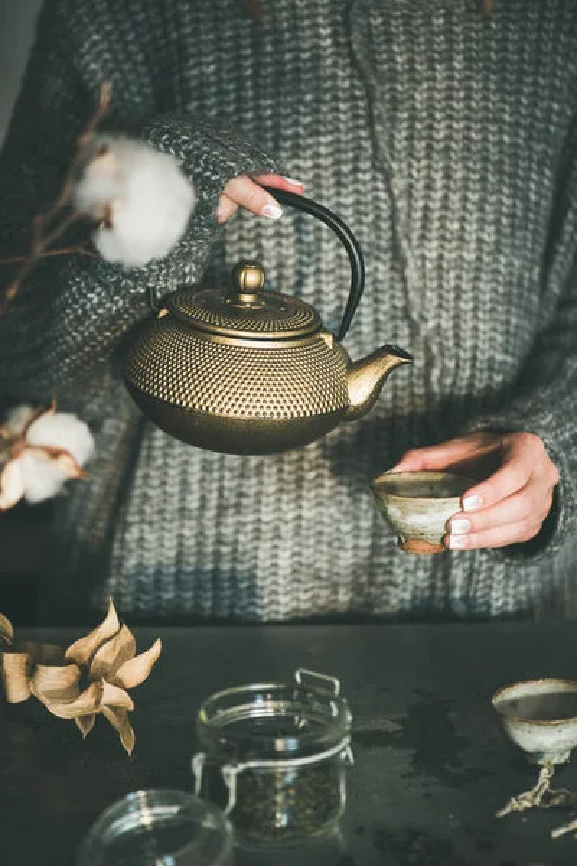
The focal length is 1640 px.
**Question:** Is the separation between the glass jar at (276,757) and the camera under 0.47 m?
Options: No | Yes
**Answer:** No

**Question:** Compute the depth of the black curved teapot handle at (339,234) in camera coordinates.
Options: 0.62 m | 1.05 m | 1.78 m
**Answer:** 1.05 m

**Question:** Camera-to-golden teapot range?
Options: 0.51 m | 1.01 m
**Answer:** 1.01 m

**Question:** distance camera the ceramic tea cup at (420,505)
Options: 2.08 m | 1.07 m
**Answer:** 1.07 m

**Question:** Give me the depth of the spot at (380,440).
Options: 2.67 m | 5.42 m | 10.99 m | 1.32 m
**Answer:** 1.32 m

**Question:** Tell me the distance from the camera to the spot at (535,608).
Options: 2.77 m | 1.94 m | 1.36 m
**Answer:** 1.36 m

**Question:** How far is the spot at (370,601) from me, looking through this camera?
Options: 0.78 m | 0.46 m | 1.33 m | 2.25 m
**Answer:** 1.33 m

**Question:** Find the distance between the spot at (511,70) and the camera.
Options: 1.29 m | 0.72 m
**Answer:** 1.29 m

